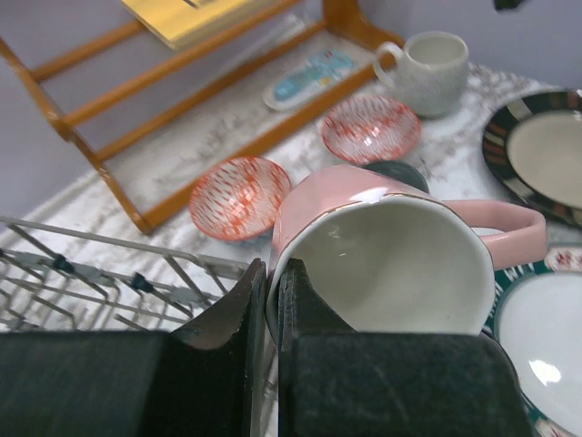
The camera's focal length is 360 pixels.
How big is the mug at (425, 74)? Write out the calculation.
Real size ≈ 12.9 cm
Edges: (376, 74), (467, 74)
Size in the image = 467 - 376 = 91 px
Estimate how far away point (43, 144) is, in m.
0.487
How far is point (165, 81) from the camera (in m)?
0.558
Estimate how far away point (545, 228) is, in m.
0.138
